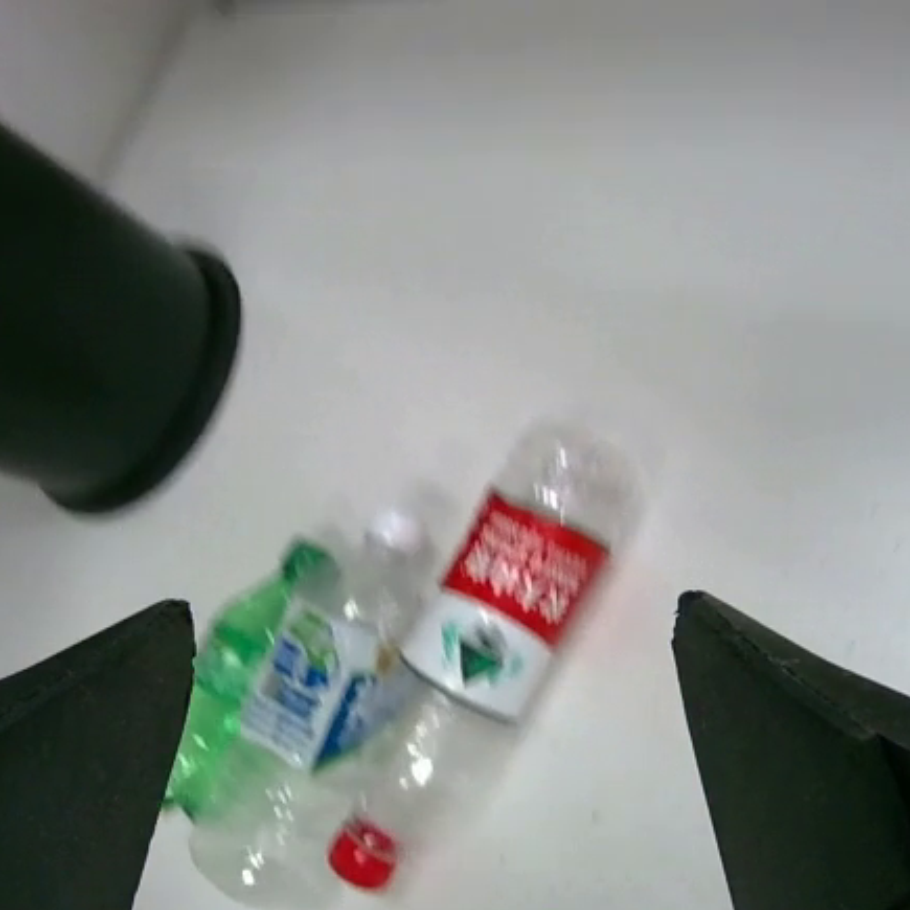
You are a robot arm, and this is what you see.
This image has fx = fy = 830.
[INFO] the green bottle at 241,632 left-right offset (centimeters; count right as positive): -11
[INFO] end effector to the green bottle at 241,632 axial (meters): 0.15
